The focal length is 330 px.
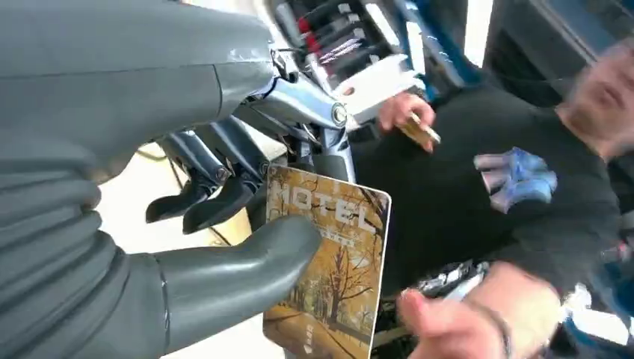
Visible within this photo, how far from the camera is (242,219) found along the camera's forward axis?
705 mm

